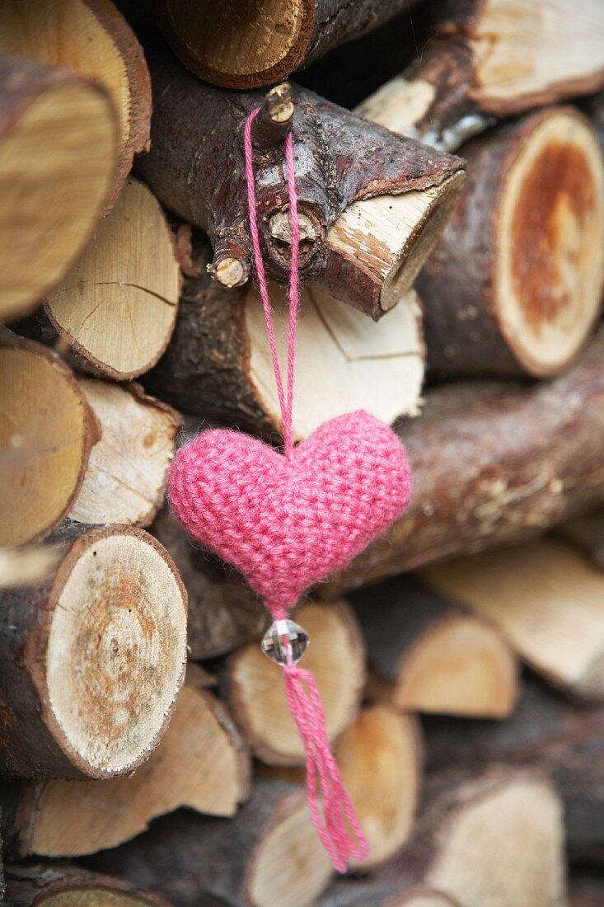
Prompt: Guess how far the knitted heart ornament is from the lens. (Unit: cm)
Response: 38.2

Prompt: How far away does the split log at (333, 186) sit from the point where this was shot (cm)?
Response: 39.1

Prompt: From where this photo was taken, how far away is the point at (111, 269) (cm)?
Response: 40.3

